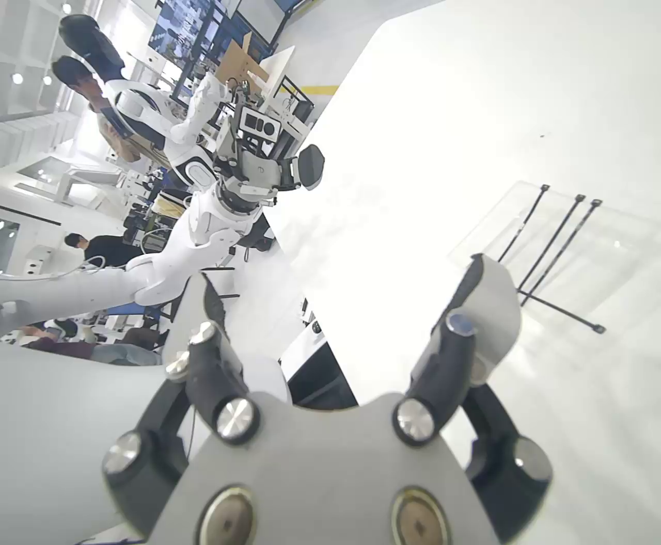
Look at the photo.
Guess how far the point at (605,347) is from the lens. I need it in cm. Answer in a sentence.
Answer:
It's about 17 centimetres away.
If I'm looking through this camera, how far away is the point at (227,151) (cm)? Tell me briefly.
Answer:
Depth: 29 centimetres.
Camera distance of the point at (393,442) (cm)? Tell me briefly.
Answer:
Roughly 5 centimetres.
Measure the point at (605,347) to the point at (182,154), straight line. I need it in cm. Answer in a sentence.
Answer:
The distance is about 167 centimetres.
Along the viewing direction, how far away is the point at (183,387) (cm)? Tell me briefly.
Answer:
Roughly 8 centimetres.
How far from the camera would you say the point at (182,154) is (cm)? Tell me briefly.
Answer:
Approximately 127 centimetres.
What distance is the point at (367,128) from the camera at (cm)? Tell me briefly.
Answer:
49 centimetres, roughly.
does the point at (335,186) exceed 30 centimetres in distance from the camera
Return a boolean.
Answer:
True
